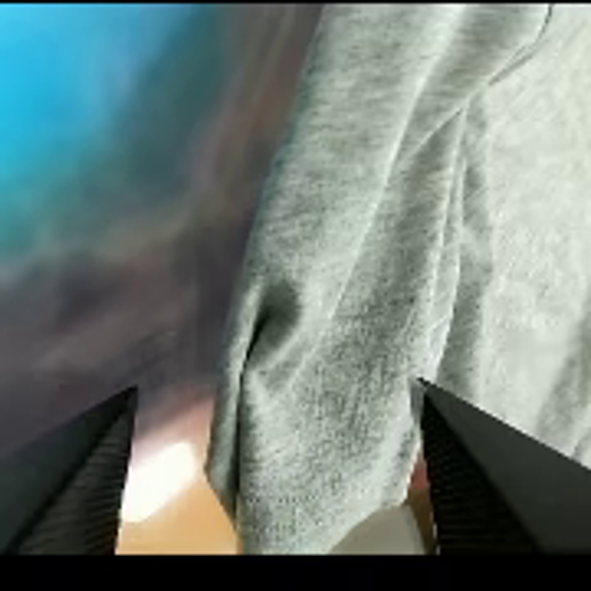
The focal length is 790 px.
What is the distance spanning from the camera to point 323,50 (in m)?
0.195

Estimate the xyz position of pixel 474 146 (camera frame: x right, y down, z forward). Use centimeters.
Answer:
(5.8, -4.9, 25.8)

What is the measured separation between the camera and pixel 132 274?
171mm

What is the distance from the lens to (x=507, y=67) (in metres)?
0.256

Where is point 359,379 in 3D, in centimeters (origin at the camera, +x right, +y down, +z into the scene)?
(1.9, 2.5, 23.6)

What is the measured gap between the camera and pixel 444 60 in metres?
0.230

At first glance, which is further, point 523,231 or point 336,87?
point 523,231

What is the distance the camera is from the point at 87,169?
0.514 feet

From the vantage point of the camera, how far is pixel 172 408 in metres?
0.190

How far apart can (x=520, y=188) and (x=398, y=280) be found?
0.080 metres

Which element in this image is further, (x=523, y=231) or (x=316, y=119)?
(x=523, y=231)

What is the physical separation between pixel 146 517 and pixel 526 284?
0.182 m

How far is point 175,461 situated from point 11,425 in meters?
0.048

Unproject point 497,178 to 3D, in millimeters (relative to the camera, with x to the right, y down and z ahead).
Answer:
(70, -40, 274)

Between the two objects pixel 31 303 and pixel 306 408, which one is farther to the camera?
pixel 306 408

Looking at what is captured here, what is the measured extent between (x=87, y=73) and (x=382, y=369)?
12.8cm

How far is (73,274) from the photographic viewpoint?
0.161 meters

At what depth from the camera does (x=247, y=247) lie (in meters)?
0.194

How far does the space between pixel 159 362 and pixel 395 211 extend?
0.090m

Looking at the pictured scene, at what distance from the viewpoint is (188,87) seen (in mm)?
169

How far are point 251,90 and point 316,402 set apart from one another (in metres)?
0.094
